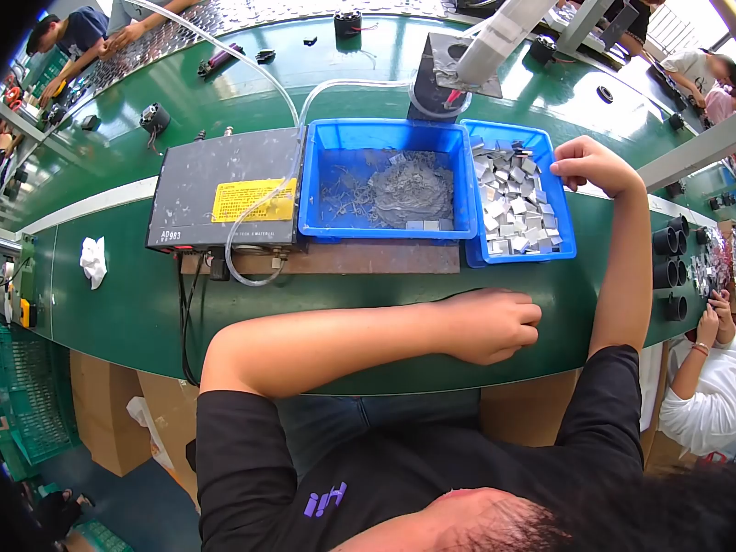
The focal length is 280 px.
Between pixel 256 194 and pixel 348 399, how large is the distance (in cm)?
42.1

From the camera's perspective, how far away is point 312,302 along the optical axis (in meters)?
0.357

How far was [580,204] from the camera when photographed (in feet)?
1.222

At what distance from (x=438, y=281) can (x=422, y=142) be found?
0.184 meters

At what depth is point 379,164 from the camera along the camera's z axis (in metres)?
0.357

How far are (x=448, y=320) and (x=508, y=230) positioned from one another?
0.501 ft

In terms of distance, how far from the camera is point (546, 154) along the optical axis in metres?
0.325

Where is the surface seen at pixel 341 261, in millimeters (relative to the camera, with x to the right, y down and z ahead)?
(-33, -18, 354)

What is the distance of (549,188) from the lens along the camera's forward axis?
0.330 m

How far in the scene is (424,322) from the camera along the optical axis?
300 mm

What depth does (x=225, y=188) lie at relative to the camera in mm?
298

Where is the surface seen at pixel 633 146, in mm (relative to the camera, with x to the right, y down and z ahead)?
(604, -302, 377)

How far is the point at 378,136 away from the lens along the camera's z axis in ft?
1.077

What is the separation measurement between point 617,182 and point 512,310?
0.748 feet

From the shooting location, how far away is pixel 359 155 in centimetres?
36.0

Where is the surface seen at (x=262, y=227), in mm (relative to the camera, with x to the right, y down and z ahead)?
(-117, -53, 293)

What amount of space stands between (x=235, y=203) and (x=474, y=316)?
0.304 metres

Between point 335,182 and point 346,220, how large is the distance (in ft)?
0.180
